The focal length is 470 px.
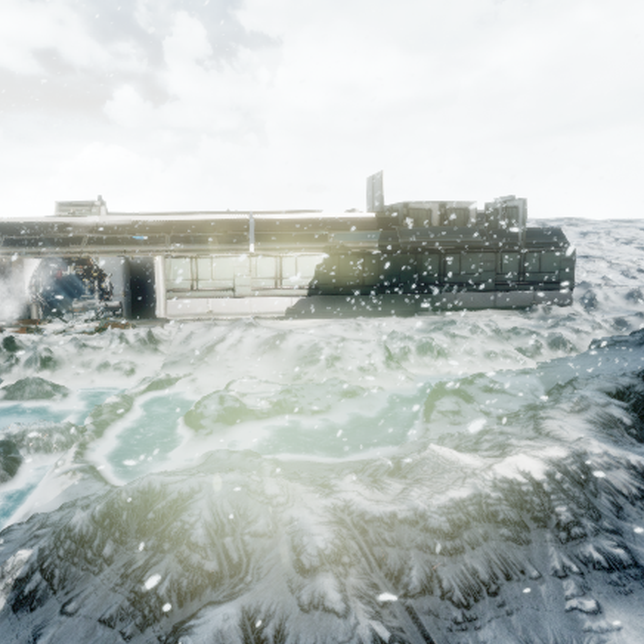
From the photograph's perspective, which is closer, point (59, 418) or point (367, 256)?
point (59, 418)

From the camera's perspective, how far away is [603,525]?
627cm

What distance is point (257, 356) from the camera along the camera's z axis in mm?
16148

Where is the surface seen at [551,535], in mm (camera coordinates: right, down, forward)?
(2592, 2422, 5847)

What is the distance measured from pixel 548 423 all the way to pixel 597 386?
3464mm

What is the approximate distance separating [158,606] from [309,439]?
6767 mm

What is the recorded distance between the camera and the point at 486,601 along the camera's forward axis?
5.15m

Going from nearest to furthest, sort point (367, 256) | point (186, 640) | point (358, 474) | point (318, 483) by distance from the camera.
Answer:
point (186, 640) → point (318, 483) → point (358, 474) → point (367, 256)

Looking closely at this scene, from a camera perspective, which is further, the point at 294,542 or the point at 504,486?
the point at 504,486

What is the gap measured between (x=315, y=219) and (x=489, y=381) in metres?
11.8

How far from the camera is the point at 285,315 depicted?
67.5 ft

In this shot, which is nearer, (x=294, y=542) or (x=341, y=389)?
(x=294, y=542)

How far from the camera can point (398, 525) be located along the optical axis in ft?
18.9

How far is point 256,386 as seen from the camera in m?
14.3

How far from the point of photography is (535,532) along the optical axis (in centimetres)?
587

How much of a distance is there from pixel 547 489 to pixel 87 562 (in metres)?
5.64

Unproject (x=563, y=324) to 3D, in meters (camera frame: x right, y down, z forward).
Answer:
(9.03, 0.02, 18.86)

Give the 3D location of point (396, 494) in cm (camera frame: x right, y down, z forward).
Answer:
(93, 221, 639)

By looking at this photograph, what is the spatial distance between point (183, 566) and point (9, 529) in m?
3.89

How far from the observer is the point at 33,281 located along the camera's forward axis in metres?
18.6

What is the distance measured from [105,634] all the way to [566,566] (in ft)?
16.1

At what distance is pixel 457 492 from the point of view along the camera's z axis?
20.2ft

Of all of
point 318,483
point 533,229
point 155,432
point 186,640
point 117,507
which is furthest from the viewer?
point 533,229
